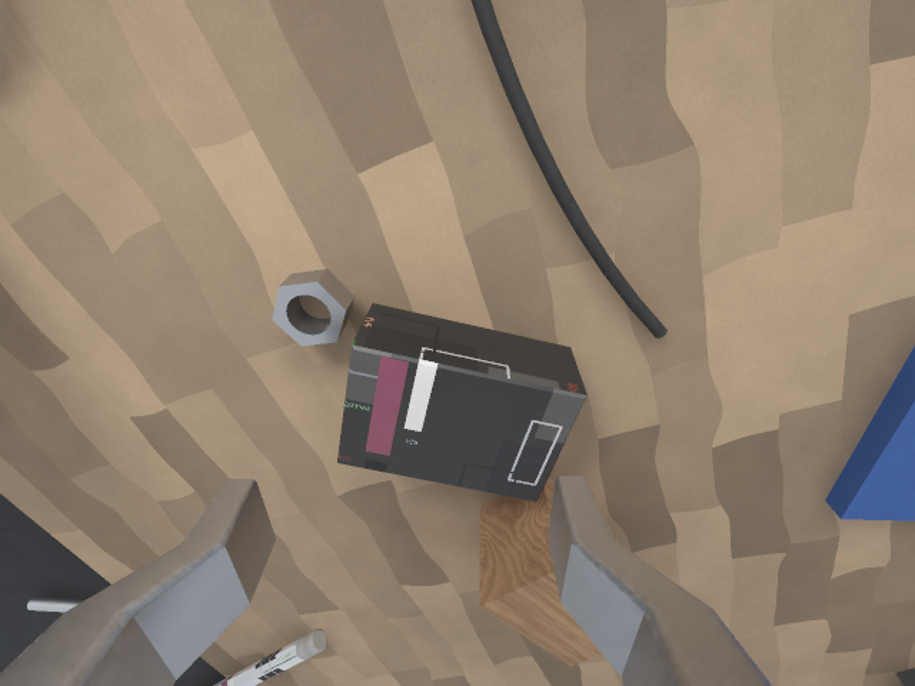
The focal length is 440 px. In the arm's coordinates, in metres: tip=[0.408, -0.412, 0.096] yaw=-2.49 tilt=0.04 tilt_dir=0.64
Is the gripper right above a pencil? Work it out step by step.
Pencil: pixel (279, 660)
Going straight down, the gripper lands at: (419, 446)
Error right in the picture ~ -0.085 m
Error up in the picture ~ -0.171 m
Picture right, in the arm's axes = (cos(yaw), sin(yaw)) = (cos(-2.49), sin(-2.49)) = (-0.795, -0.606)
Picture up, in the arm's axes = (-sin(yaw), cos(yaw)) = (0.606, -0.795)
Move = error right * picture right + error up * picture up = -0.085 * (-0.795, -0.606) + (-0.171) * (0.606, -0.795) = (-0.036, 0.187) m
New position = tip + move = (0.408, -0.412) + (-0.036, 0.187) = (0.372, -0.225) m
Distance to move = sqrt((-0.036)**2 + 0.187**2) = 0.190 m
Lined up (within 0.02 m)? 0.190 >= 0.02, so no
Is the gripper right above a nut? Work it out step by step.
Nut: pixel (303, 320)
Going straight down, the gripper lands at: (419, 446)
Error right in the picture ~ -0.036 m
Error up in the picture ~ 0.029 m
Picture right, in the arm's axes = (cos(yaw), sin(yaw)) = (cos(-2.49), sin(-2.49)) = (-0.795, -0.606)
Picture up, in the arm's axes = (-sin(yaw), cos(yaw)) = (0.606, -0.795)
Move = error right * picture right + error up * picture up = -0.036 * (-0.795, -0.606) + 0.029 * (0.606, -0.795) = (0.046, -0.001) m
New position = tip + move = (0.408, -0.412) + (0.046, -0.001) = (0.454, -0.413) m
Distance to move = sqrt(0.046**2 + (-0.001)**2) = 0.046 m
Lined up (within 0.02 m)? 0.046 >= 0.02, so no
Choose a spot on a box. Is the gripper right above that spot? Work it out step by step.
Box: pixel (458, 403)
Going straight down, the gripper lands at: (419, 446)
Error right in the picture ~ 0.012 m
Error up in the picture ~ 0.015 m
Picture right, in the arm's axes = (cos(yaw), sin(yaw)) = (cos(-2.49), sin(-2.49)) = (-0.795, -0.606)
Picture up, in the arm's axes = (-sin(yaw), cos(yaw)) = (0.606, -0.795)
Move = error right * picture right + error up * picture up = 0.012 * (-0.795, -0.606) + 0.015 * (0.606, -0.795) = (0.000, -0.019) m
New position = tip + move = (0.408, -0.412) + (0.000, -0.019) = (0.408, -0.431) m
Distance to move = sqrt(0.000**2 + (-0.019)**2) = 0.019 m
Lined up (within 0.02 m)? 0.019 < 0.02, so yes
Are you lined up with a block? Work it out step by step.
Block: pixel (528, 576)
Going straight down, the gripper lands at: (419, 446)
Error right in the picture ~ 0.033 m
Error up in the picture ~ -0.044 m
Picture right, in the arm's axes = (cos(yaw), sin(yaw)) = (cos(-2.49), sin(-2.49)) = (-0.795, -0.606)
Picture up, in the arm's axes = (-sin(yaw), cos(yaw)) = (0.606, -0.795)
Move = error right * picture right + error up * picture up = 0.033 * (-0.795, -0.606) + (-0.044) * (0.606, -0.795) = (-0.053, 0.015) m
New position = tip + move = (0.408, -0.412) + (-0.053, 0.015) = (0.355, -0.397) m
Distance to move = sqrt((-0.053)**2 + 0.015**2) = 0.055 m
Lined up (within 0.02 m)? 0.055 >= 0.02, so no
